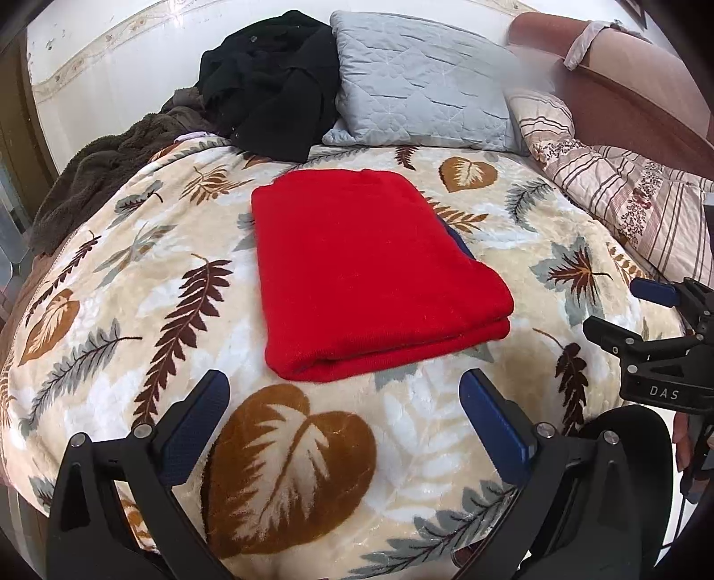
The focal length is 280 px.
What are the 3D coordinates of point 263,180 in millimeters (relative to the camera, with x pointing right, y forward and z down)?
(-136, 425, -189)

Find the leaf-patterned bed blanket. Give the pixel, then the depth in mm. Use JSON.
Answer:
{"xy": [134, 277], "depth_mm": 247}

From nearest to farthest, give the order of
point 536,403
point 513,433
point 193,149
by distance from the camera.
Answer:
point 513,433
point 536,403
point 193,149

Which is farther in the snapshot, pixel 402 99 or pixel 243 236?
pixel 402 99

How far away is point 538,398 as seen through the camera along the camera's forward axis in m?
0.18

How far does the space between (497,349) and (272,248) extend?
21.1 centimetres

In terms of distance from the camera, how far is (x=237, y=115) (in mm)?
459

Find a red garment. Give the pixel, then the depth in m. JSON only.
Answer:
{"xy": [366, 268], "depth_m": 0.200}

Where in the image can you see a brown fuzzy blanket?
(107, 174)

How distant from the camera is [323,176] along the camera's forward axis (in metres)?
0.32

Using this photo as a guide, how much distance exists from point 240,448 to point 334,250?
0.536 ft

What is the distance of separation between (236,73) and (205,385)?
0.66m

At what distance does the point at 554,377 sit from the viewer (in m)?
0.18

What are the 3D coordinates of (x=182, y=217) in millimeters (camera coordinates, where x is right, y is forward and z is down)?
(-243, 355, -113)

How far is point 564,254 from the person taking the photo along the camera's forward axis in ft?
0.93

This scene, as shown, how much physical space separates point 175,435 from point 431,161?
0.53 metres

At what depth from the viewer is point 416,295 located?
189mm

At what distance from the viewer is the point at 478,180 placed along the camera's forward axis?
41.7 cm

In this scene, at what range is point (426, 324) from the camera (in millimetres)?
178

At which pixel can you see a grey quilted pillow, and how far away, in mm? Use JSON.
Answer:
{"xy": [424, 80], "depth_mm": 435}

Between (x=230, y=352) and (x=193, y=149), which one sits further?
(x=193, y=149)
